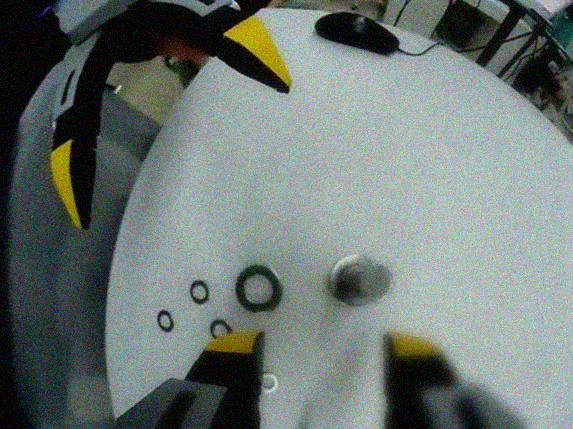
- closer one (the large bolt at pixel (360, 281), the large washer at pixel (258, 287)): large bolt
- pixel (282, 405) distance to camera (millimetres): 135
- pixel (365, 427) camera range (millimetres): 121
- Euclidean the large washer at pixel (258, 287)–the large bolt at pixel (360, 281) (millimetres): 90
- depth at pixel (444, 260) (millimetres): 153
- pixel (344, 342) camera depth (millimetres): 146
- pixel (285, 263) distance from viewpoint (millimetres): 165
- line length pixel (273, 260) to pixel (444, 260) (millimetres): 140
